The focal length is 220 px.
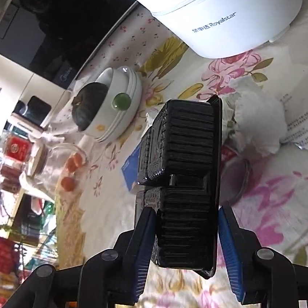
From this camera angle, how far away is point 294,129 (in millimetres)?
175

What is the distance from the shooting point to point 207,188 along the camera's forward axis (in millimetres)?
120

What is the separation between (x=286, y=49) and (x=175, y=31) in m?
0.159

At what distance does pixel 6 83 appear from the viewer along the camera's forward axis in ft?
1.721

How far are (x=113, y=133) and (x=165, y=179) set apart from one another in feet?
1.035

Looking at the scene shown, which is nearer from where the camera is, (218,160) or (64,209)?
(218,160)

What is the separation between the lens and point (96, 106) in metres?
0.419

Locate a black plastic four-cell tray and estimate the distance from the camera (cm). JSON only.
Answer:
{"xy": [182, 165], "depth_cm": 12.2}

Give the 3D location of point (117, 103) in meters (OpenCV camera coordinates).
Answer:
(-0.061, -0.083, 0.360)

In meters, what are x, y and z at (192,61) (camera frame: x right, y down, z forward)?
(0.063, -0.163, 0.369)

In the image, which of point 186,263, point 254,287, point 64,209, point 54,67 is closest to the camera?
point 254,287

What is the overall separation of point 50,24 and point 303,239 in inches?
21.22

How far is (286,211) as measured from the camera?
0.166m

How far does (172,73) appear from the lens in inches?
15.82

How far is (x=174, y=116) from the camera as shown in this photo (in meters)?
0.129

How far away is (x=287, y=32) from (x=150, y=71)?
0.999ft

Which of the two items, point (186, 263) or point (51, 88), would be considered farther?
point (51, 88)

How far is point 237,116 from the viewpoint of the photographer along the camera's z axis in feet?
0.597
